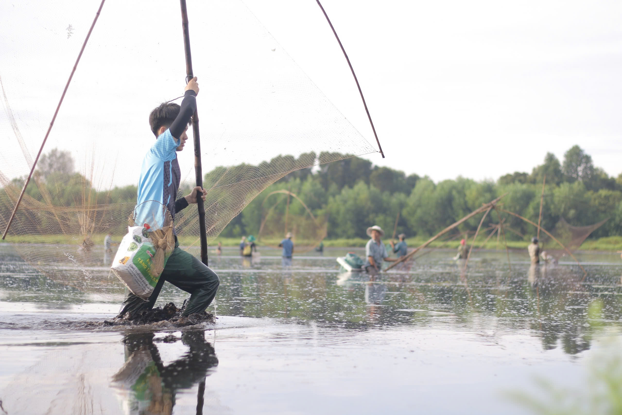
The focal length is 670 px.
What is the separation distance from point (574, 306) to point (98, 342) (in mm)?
7022

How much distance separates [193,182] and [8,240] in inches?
83.2

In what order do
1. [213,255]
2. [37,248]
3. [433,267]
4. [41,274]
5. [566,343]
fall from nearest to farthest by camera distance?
[566,343]
[37,248]
[41,274]
[433,267]
[213,255]

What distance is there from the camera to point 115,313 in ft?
26.3

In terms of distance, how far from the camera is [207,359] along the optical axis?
498 centimetres

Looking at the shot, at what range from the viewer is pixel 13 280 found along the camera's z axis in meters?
13.3

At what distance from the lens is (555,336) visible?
6543 millimetres

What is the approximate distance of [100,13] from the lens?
6492 mm

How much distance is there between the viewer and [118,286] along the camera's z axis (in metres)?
7.30

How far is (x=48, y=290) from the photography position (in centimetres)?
1120

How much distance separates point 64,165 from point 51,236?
83cm

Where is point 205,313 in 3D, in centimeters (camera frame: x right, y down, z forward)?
(-108, 109, 681)

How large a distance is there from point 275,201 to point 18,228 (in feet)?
198

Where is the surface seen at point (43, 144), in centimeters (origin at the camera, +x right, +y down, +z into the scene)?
(-268, -63, 668)

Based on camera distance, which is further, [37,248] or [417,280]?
[417,280]

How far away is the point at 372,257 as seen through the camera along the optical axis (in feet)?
58.3

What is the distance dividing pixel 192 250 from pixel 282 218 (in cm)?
3044

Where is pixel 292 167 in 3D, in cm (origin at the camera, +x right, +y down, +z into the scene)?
(-20, -44, 725)

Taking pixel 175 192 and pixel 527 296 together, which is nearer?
pixel 175 192

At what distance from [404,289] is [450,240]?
53.6m

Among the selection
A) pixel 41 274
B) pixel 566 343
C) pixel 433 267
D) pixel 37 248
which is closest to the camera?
pixel 566 343

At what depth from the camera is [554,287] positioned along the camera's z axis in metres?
14.0

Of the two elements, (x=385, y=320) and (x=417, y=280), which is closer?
(x=385, y=320)
